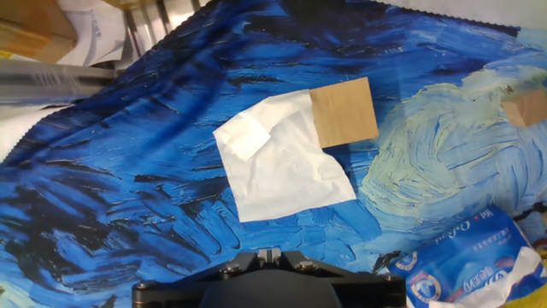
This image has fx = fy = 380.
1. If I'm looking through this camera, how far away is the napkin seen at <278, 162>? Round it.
44 cm
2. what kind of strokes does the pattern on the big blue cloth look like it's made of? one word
brushstrokes
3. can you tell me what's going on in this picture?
a gripper is over a blue painting-style cloth with a crumpled white napkin, a light wooden block and a blue packet on it.
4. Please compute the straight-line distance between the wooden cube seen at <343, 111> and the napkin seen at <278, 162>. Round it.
10 cm
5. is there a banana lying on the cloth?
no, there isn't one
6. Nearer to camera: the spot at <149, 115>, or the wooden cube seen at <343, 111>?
the wooden cube seen at <343, 111>
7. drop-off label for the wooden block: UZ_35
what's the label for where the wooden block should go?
it's UZ_35
